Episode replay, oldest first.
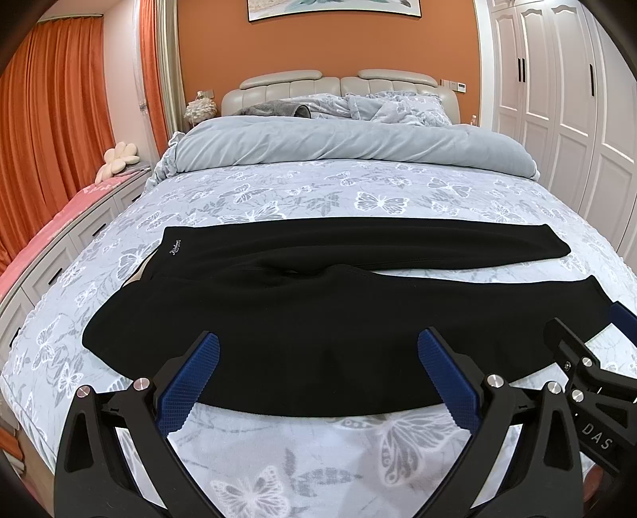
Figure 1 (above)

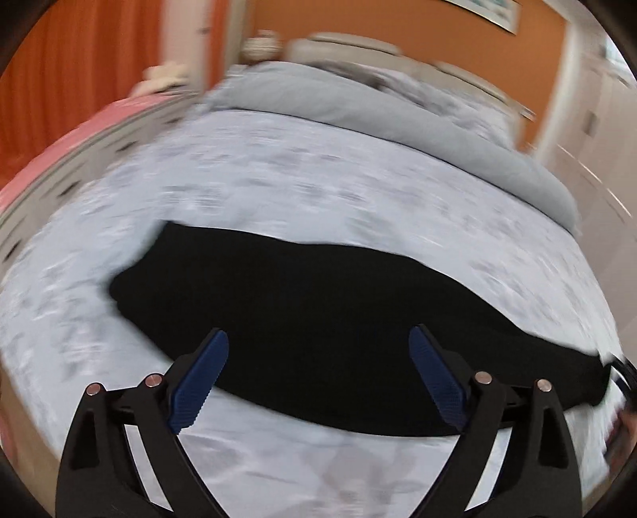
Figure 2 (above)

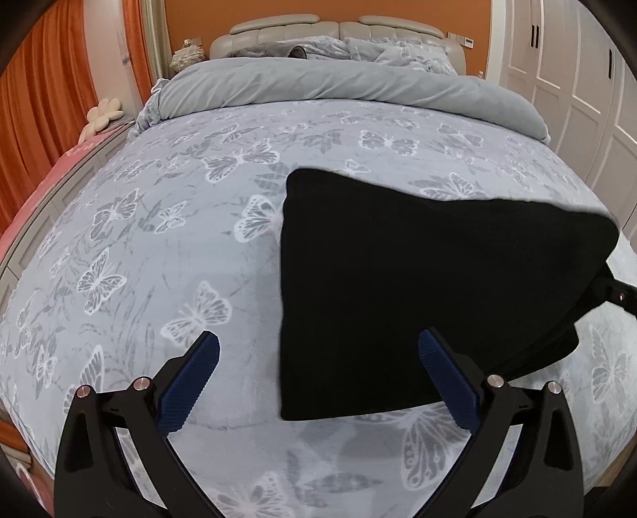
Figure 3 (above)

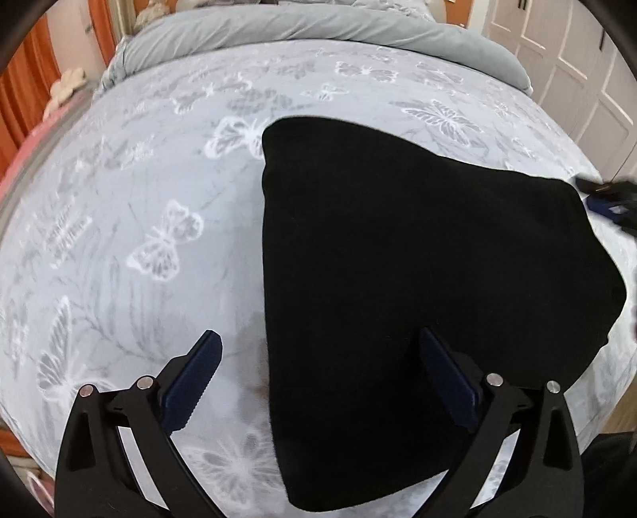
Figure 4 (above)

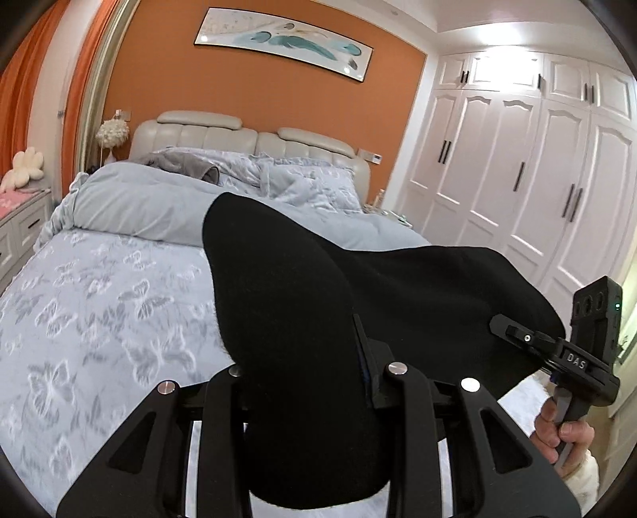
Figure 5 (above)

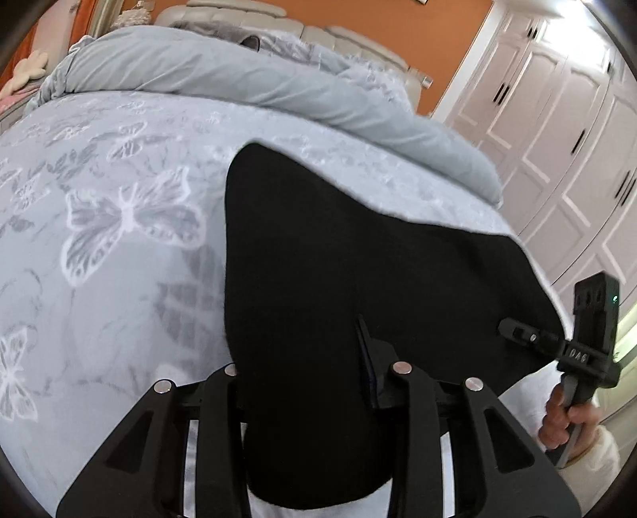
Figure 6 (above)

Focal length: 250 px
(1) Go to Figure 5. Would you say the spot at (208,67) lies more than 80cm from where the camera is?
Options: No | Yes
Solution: Yes
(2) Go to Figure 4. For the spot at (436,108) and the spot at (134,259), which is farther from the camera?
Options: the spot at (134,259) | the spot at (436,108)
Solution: the spot at (436,108)
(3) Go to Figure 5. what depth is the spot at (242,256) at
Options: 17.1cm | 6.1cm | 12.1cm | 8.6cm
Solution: 12.1cm
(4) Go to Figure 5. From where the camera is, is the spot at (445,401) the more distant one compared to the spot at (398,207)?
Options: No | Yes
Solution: No
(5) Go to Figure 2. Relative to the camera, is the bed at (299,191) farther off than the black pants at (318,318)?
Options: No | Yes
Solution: Yes
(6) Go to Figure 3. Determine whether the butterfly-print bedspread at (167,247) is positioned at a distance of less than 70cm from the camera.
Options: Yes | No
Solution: Yes
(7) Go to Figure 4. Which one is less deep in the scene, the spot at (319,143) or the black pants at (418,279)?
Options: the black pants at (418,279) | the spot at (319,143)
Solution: the black pants at (418,279)
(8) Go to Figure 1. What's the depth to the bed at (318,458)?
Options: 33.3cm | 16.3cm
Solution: 16.3cm
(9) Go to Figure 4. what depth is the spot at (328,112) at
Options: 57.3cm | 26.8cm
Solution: 26.8cm
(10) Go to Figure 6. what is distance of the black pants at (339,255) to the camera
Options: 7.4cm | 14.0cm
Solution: 14.0cm
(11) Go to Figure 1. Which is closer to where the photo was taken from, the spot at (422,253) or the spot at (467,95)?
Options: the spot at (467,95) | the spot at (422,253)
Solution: the spot at (422,253)
